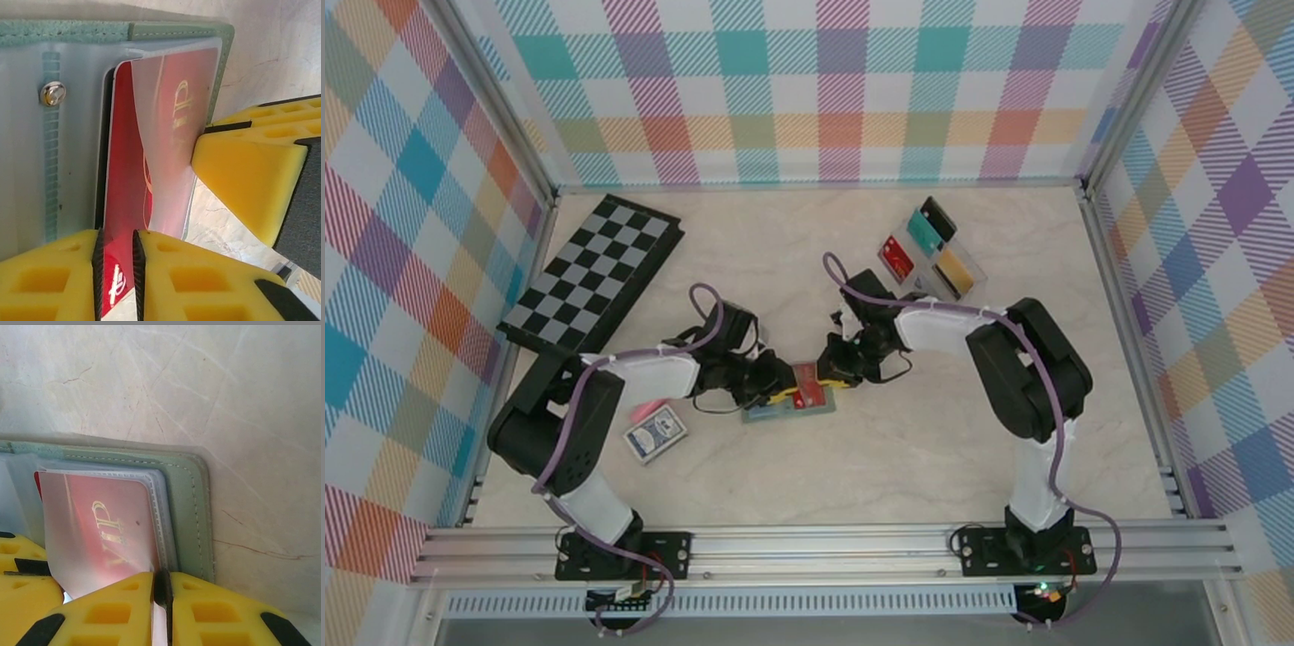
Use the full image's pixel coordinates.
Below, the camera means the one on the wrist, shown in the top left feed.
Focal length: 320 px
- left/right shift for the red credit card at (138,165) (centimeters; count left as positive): -0.6
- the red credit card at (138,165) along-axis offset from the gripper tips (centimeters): 2.2
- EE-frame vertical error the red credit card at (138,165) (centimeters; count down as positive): -1.4
